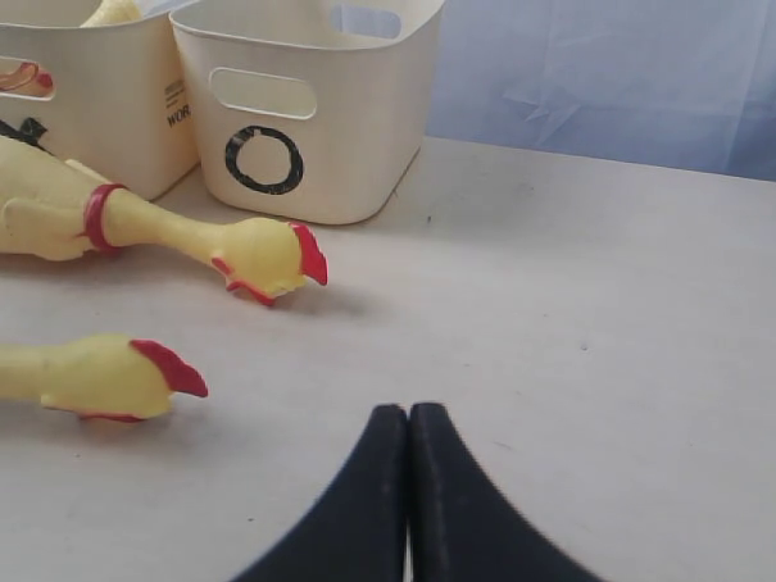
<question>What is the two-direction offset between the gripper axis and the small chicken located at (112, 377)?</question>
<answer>left 13.7 cm and down 7.5 cm</answer>
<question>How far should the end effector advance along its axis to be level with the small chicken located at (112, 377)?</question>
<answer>16.4 cm</answer>
